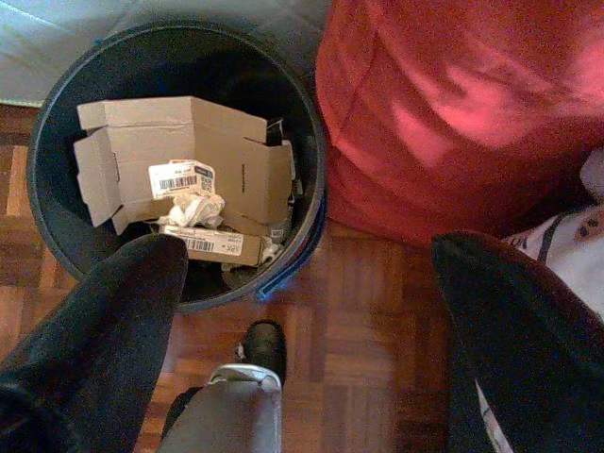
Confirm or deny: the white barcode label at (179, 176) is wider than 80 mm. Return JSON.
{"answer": false}
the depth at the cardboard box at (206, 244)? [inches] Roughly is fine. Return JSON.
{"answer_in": 19}
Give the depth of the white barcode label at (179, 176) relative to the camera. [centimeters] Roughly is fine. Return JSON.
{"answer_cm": 51}
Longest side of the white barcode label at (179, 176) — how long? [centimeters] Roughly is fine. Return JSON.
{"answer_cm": 8}
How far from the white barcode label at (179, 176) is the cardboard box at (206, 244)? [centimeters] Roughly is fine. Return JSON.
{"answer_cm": 11}
